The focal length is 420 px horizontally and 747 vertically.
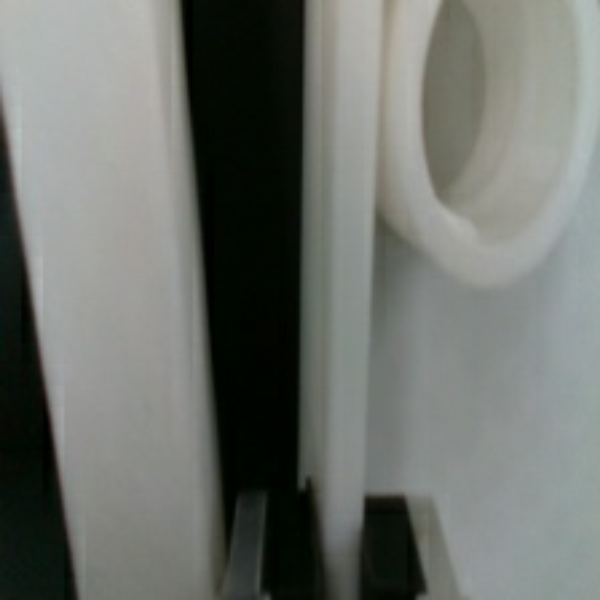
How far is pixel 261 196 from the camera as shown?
91 millimetres

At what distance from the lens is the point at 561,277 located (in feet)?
0.270

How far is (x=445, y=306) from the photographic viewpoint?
0.081 m

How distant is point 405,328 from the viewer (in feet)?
0.263

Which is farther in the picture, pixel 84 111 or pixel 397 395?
pixel 397 395

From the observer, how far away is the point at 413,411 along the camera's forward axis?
83 millimetres

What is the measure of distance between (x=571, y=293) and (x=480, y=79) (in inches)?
1.24

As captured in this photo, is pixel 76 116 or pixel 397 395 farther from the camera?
pixel 397 395

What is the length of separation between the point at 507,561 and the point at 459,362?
29 millimetres

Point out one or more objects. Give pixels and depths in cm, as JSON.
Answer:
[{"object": "round socket", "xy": [496, 135], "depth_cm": 7.3}]

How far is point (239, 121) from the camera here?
0.288ft

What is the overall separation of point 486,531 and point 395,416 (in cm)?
2.6

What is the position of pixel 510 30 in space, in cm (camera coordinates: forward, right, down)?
(7.0, 3.4, -2.5)

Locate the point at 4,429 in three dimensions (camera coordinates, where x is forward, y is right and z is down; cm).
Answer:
(9.0, -6.4, 1.6)

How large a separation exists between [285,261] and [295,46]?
0.025 m

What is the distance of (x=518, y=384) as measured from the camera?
0.278 feet

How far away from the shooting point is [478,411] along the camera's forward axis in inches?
3.33
